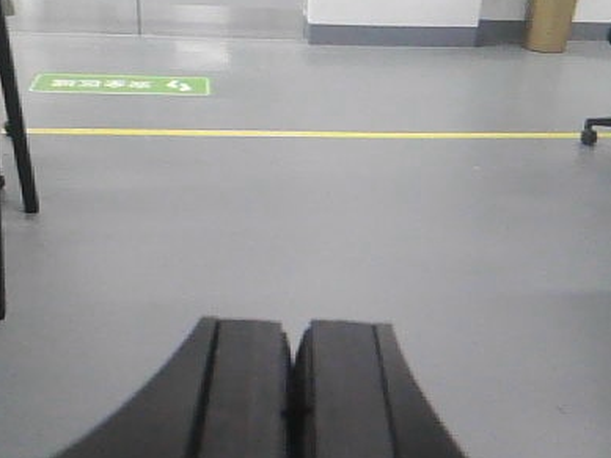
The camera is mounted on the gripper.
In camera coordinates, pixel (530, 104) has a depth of 11.3 ft.
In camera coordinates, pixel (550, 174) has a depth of 8.8 ft.
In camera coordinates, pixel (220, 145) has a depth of 9.1 ft.
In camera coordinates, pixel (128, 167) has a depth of 8.4 ft.
